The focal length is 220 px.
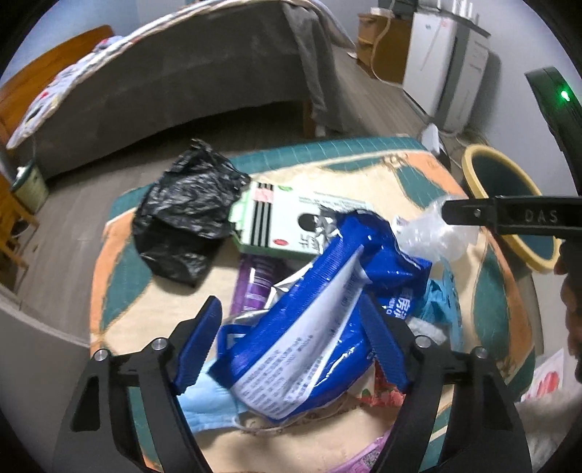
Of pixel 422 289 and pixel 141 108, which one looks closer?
pixel 422 289

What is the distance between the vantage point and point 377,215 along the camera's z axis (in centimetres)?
13.9

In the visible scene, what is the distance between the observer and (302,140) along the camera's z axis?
69.9cm

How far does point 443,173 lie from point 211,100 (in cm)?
65.8

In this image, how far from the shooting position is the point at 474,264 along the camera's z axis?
18.7 centimetres

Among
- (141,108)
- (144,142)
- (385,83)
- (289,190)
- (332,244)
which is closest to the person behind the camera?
(332,244)

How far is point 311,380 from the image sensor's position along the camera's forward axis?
0.100 m

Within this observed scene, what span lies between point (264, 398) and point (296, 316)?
4.9 centimetres

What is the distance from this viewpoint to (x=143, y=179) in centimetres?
64.5

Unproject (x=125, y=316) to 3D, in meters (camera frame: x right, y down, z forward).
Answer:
(-0.176, 0.081, 0.179)

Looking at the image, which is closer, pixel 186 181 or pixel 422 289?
pixel 422 289

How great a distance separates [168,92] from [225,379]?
0.784m

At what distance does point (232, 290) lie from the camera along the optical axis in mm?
199

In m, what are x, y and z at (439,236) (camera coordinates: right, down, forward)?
(0.121, -0.003, 0.155)

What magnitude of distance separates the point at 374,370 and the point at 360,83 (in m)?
1.462

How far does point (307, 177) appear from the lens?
10.37 inches

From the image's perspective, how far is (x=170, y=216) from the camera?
0.195m

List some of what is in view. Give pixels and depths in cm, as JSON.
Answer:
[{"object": "blue wrapper", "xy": [320, 309], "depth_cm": 11.3}]
